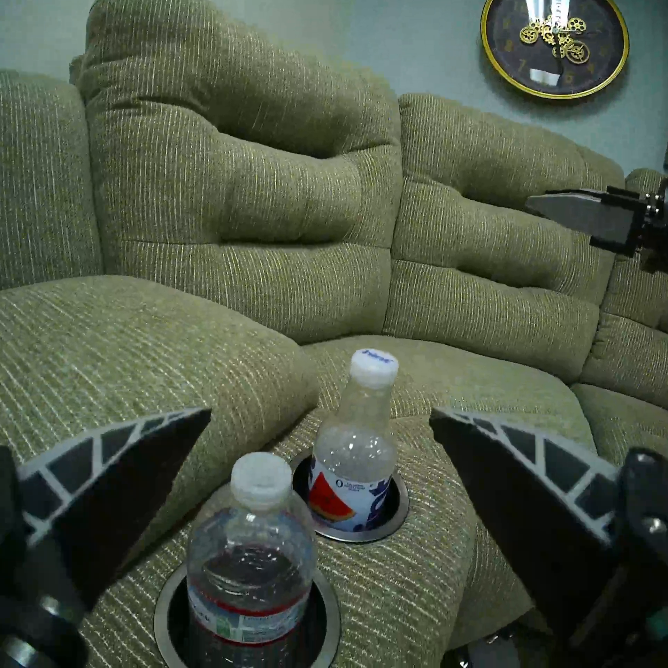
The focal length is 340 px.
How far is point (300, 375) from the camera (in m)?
0.345
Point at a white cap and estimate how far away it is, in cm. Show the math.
Location: (373, 369)
Opposite edges: (351, 364), (396, 374)
Size in pixels = sqrt((396 - 351)^2 + (374 - 364)^2) = 46 px
Real size ≈ 3.3 cm
Depth = focal length * real size / size in pixels = 340 * 3.3 / 46 = 24.4 cm
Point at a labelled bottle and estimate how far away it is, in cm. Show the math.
Location: (355, 453)
Opposite edges: (317, 434), (394, 445)
Size in pixels = sqrt((394 - 317)^2 + (445 - 434)^2) = 78 px
Real size ≈ 6.0 cm
Depth = focal length * real size / size in pixels = 340 * 6.0 / 78 = 26.2 cm
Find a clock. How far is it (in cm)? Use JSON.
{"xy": [571, 59], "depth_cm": 100.8}
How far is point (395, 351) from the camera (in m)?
0.736
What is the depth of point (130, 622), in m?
0.153
